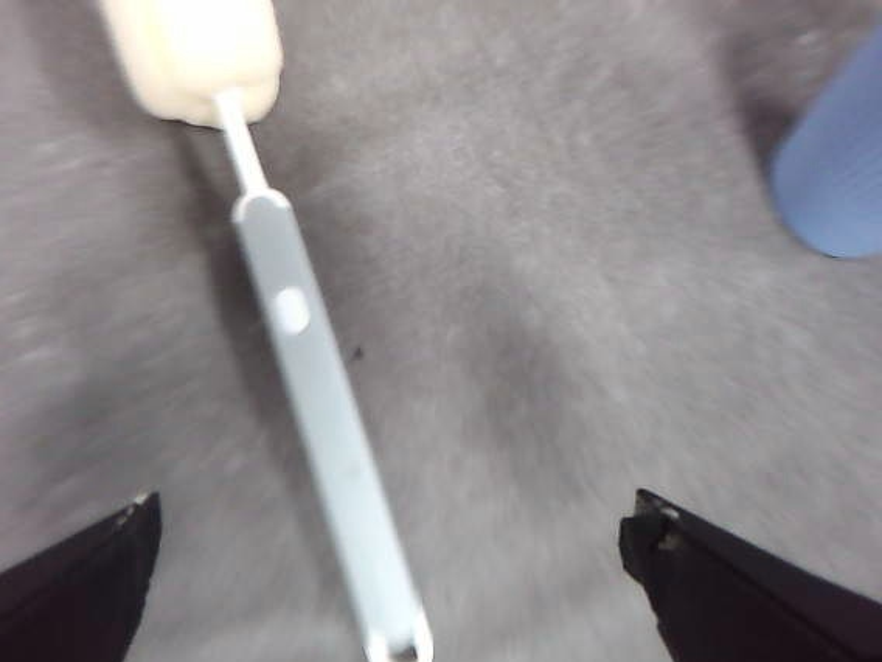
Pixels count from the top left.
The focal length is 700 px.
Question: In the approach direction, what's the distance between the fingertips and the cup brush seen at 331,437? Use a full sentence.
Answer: Along the tool axis, the cup brush seen at 331,437 sits beyond the tool tip by 9.3 centimeters.

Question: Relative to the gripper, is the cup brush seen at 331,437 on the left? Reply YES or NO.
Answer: YES

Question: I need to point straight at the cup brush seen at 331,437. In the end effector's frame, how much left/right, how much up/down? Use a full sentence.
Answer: To center the cup brush seen at 331,437 on the tool axis, the gripper moves 2.1 centimeters left and 2.8 centimeters down.

